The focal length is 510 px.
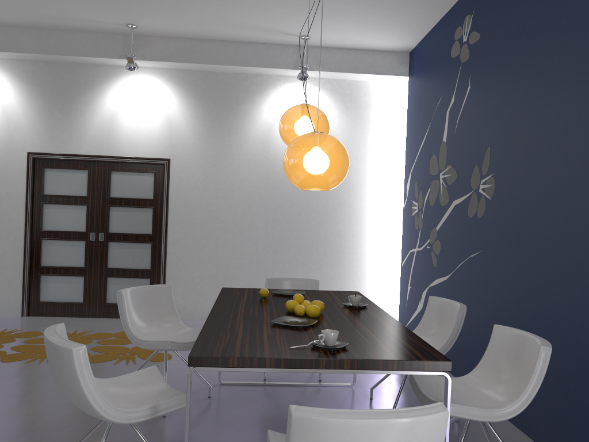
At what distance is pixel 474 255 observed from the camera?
428cm

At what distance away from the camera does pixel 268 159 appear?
260 inches

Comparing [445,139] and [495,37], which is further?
[445,139]

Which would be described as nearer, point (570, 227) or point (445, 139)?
point (570, 227)

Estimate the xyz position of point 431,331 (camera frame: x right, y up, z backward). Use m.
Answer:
(1.03, -0.84, -3.86)

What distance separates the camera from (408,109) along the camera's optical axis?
6377mm

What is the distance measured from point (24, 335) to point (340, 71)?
4716 mm

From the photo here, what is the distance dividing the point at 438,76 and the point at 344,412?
179 inches

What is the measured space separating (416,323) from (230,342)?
381cm

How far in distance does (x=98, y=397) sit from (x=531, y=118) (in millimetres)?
3117

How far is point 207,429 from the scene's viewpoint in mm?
3256

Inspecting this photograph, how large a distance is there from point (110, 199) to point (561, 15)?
5287 mm

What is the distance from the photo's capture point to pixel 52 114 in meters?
6.40

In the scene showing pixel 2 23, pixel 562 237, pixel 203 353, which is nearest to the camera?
pixel 203 353

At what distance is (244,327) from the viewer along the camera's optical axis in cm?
269

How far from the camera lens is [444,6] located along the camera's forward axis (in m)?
4.99

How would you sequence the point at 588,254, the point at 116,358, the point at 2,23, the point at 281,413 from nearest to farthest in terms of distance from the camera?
the point at 588,254, the point at 281,413, the point at 116,358, the point at 2,23

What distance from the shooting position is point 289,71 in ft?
20.9

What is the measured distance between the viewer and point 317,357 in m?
2.17

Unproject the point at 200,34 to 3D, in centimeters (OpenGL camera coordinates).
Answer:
(-111, 221, -605)

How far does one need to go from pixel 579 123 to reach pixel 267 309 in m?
2.15

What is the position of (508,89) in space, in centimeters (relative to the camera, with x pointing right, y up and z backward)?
(159, 98, -379)

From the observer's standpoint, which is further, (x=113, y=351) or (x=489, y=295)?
(x=113, y=351)
